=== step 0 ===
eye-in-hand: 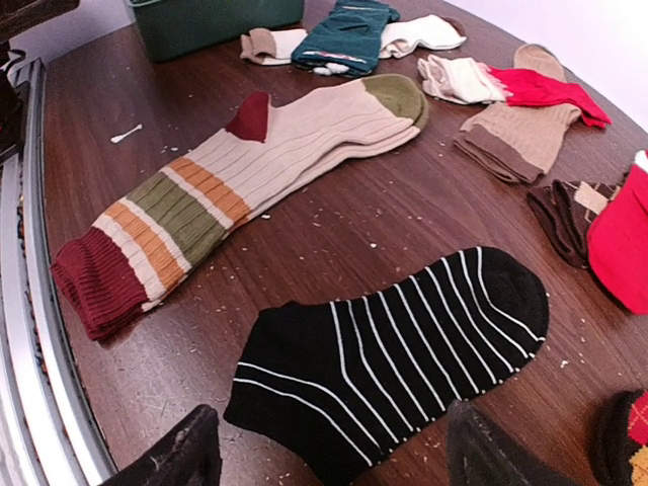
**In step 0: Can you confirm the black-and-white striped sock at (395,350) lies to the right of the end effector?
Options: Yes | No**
Yes

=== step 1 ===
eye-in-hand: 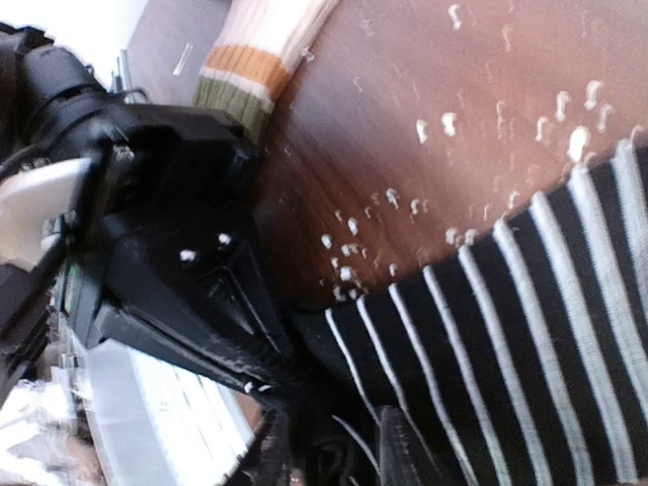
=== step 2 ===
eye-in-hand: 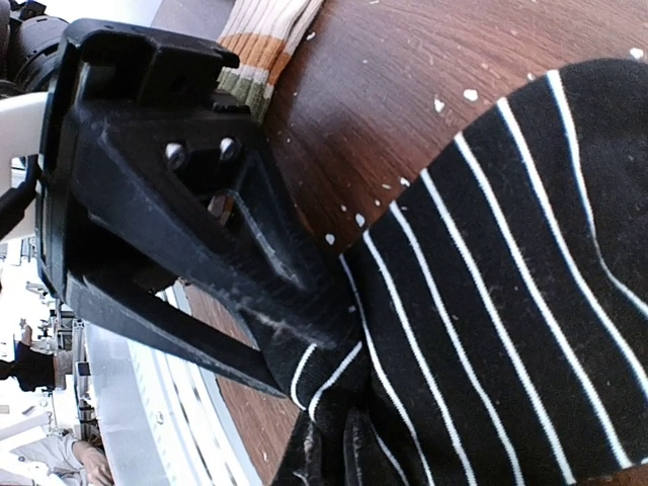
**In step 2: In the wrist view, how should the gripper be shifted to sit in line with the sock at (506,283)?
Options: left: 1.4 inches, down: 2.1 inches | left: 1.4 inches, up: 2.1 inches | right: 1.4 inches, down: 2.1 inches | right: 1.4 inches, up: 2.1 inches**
right: 1.4 inches, up: 2.1 inches

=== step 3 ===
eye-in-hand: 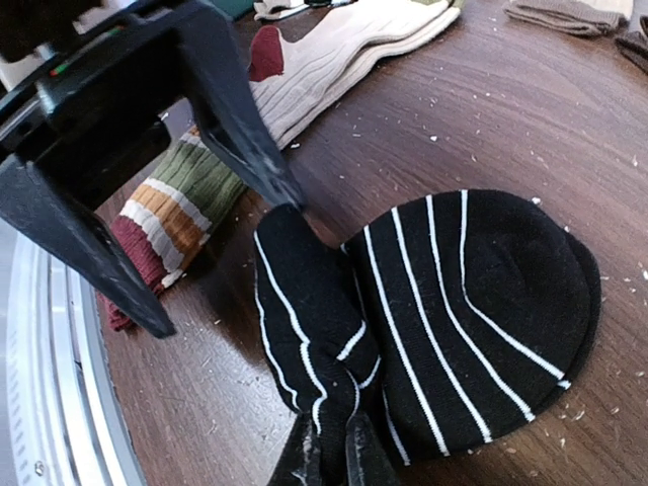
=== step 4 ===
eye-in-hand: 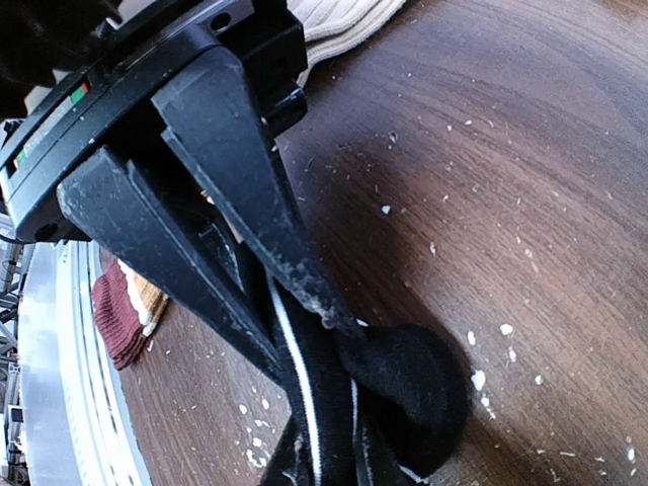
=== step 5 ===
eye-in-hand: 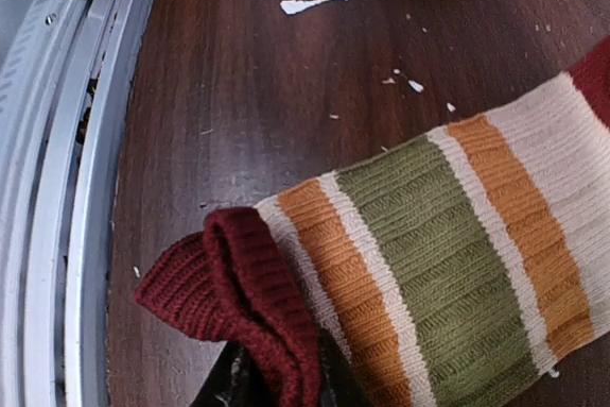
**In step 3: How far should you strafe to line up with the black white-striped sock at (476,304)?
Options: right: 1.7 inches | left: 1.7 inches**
right: 1.7 inches

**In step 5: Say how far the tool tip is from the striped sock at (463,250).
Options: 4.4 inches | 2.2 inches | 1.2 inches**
2.2 inches

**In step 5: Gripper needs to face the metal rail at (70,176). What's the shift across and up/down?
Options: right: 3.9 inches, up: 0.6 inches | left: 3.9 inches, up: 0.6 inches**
left: 3.9 inches, up: 0.6 inches

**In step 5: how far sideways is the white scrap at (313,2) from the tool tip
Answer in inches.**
right: 0.6 inches

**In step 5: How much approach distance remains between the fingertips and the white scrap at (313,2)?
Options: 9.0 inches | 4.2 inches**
4.2 inches

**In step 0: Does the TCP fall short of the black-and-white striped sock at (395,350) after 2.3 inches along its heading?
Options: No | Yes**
Yes

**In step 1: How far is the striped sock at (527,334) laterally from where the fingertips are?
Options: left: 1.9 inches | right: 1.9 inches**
right: 1.9 inches

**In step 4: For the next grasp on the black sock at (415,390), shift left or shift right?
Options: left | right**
right

